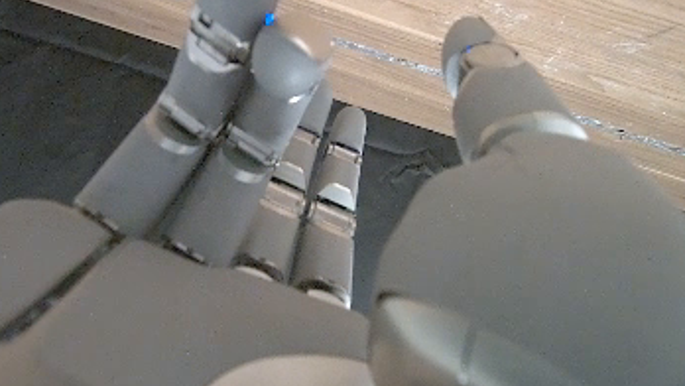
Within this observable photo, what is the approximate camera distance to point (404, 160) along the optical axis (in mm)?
712

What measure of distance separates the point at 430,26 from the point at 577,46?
4.10 inches

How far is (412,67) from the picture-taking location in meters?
0.457

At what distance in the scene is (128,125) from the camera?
2.093ft

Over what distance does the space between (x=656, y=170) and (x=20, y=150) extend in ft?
2.897

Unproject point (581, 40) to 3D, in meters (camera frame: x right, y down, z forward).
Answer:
(0.164, -0.099, 0.320)

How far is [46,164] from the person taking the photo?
624 millimetres

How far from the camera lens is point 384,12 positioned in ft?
1.150

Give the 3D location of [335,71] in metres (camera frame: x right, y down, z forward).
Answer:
(-0.011, -0.140, 0.540)

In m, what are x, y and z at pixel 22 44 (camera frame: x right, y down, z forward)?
(-0.497, -0.213, 0.617)

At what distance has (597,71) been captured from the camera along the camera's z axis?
1.188ft

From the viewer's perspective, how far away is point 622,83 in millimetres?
372

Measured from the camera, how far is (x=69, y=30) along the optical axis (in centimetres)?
62.1

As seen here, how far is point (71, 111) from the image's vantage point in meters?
0.627
